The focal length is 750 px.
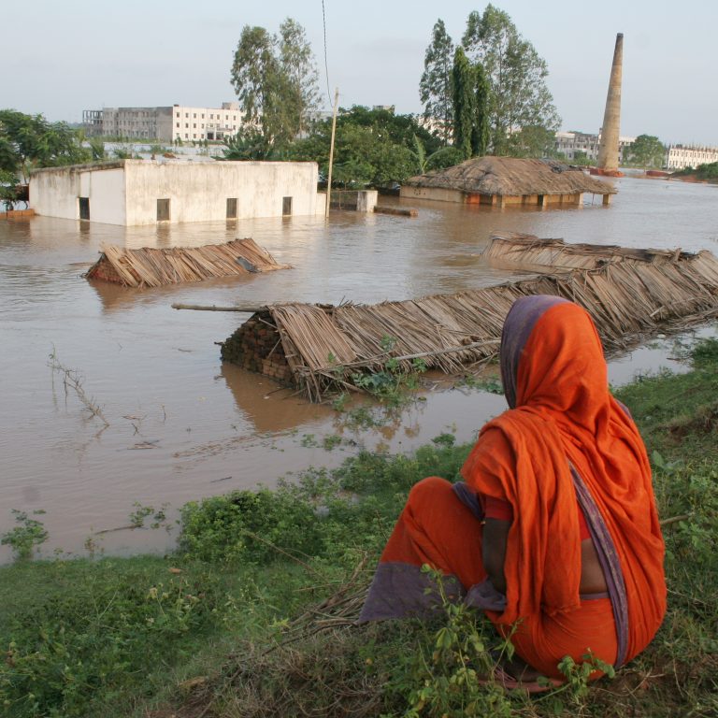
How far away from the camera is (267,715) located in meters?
2.44

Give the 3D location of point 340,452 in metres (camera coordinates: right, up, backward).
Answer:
(-0.18, -0.91, -7.25)

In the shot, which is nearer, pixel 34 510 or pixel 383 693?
pixel 383 693

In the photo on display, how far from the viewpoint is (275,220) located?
26.8 meters

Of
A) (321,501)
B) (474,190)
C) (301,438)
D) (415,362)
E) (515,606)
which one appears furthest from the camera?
(474,190)

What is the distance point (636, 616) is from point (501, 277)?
15384 millimetres

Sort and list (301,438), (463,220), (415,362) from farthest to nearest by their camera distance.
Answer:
(463,220), (415,362), (301,438)

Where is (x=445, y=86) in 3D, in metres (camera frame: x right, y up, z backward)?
(5.48, 17.26, -47.25)

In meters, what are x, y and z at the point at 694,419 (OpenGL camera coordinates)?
(2.47, -0.44, -5.50)

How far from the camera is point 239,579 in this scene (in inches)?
176

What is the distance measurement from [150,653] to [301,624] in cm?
114

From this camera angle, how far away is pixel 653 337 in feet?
39.3

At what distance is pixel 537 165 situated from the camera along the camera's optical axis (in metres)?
37.9

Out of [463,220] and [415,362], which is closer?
[415,362]

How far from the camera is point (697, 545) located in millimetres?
2916

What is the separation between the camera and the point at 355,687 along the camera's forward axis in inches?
96.4

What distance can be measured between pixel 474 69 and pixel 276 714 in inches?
1639

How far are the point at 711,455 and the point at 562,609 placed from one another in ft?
9.49

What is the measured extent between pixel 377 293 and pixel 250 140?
837 inches

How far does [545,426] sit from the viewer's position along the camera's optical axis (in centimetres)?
215

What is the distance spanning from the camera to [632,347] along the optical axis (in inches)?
452

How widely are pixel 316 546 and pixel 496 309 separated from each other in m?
6.50

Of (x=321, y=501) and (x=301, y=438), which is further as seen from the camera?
(x=301, y=438)
